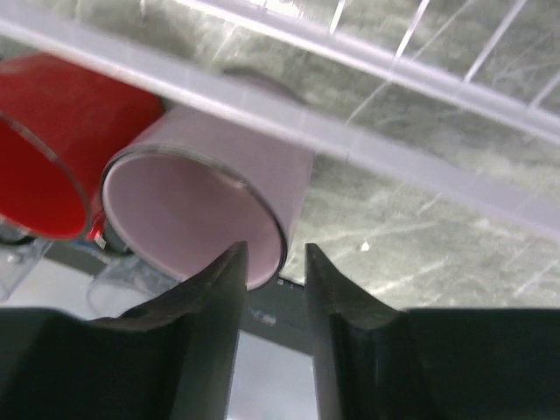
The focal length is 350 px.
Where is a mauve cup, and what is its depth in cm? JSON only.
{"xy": [203, 183], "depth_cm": 21.5}
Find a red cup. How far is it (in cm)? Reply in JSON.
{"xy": [68, 117], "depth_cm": 15.6}
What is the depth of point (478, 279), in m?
0.252
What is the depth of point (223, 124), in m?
0.142
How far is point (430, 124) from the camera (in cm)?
18.4
